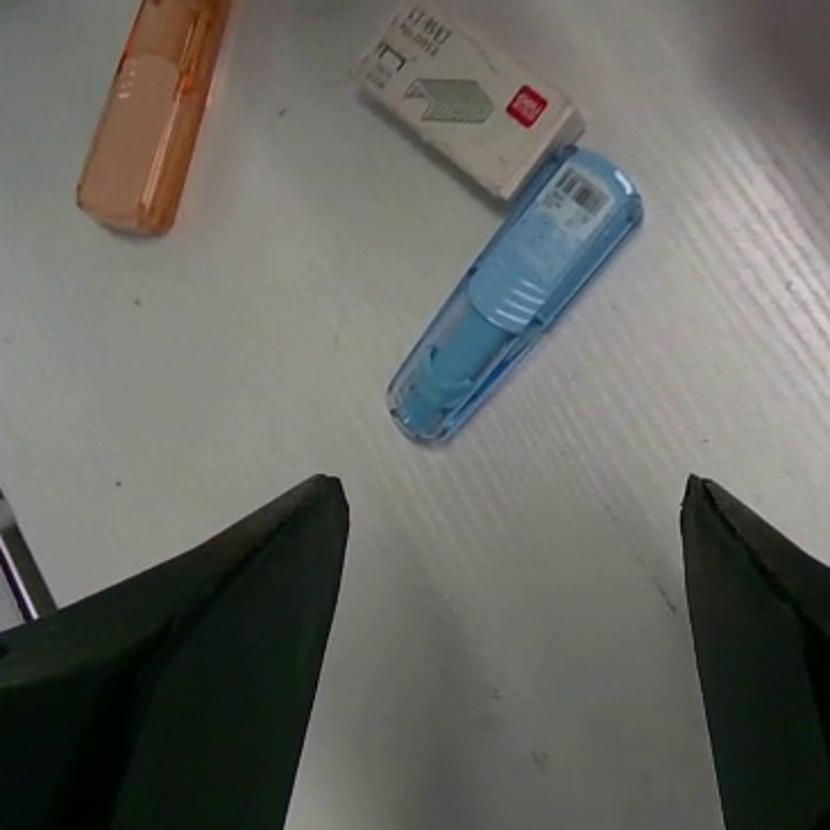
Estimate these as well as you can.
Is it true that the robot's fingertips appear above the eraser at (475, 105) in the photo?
no
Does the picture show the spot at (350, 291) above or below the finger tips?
above
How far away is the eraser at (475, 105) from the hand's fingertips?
0.117 meters
